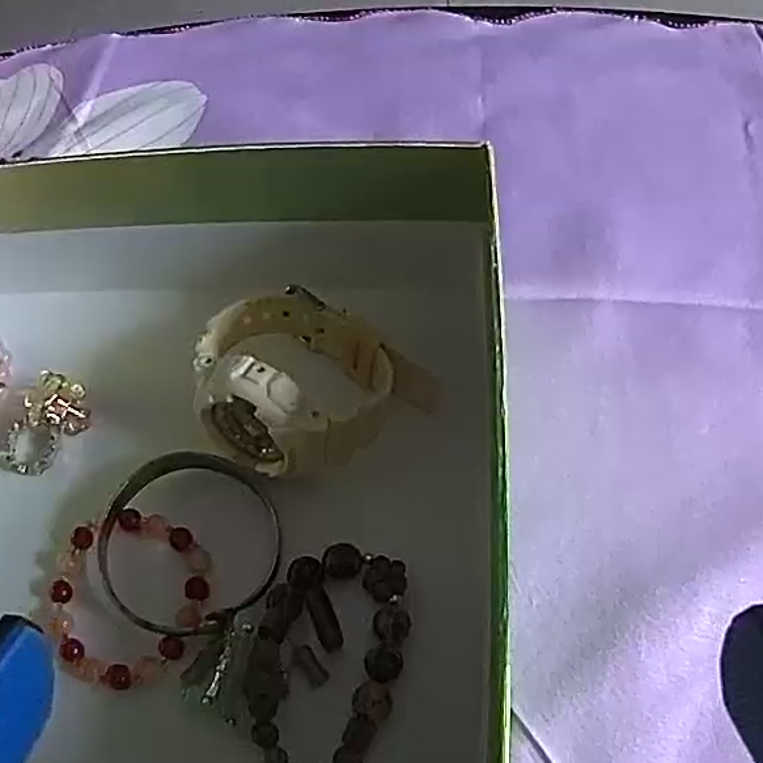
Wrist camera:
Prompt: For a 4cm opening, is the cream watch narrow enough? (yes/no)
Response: No

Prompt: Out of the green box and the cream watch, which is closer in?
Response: cream watch

